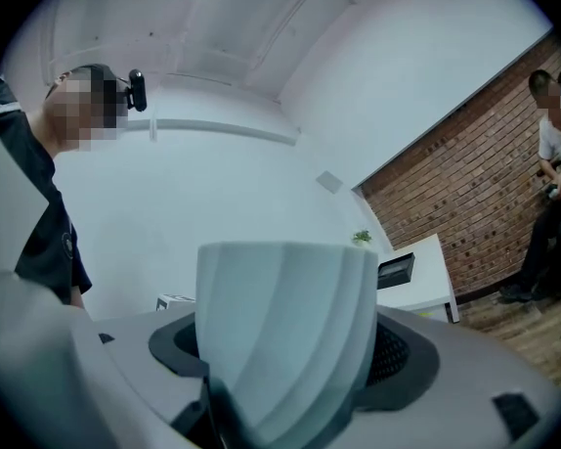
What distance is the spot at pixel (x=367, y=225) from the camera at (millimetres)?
Its depth is about 1094 mm.

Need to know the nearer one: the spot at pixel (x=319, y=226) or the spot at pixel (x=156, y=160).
The nearer one is the spot at pixel (x=156, y=160).

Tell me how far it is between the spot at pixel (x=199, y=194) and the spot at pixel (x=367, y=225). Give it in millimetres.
My estimate is 1200 mm.

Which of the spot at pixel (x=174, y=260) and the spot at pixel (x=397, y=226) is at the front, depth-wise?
The spot at pixel (x=174, y=260) is closest.

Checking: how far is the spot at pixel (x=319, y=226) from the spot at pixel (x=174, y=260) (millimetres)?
~859 mm

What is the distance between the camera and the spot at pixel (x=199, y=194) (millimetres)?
676 mm from the camera.

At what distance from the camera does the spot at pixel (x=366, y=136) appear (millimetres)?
Approximately 1013 mm.

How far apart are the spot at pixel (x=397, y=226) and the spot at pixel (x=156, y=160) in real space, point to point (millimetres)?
About 1754 mm.

